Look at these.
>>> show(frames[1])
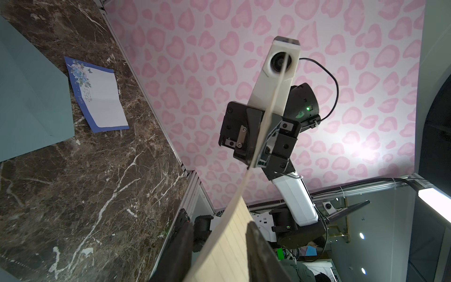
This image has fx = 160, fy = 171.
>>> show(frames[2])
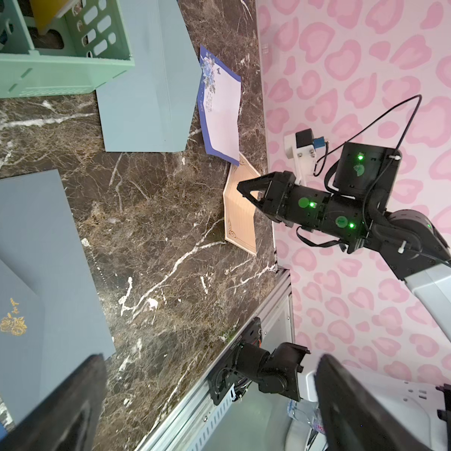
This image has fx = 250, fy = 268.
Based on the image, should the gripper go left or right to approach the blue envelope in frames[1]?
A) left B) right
A)
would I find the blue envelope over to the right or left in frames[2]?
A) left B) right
A)
